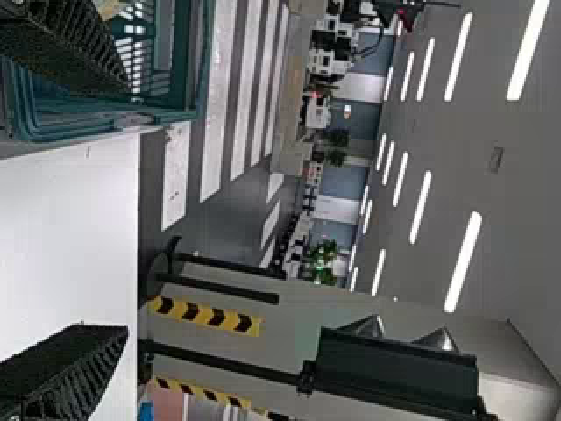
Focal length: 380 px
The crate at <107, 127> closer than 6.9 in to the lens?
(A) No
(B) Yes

(A)

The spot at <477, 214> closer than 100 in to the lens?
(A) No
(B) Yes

(A)

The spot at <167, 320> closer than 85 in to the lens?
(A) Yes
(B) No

(B)

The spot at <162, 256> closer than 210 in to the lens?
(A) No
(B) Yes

(B)

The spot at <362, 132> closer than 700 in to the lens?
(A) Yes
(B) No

(A)

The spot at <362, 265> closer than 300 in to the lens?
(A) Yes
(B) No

(B)

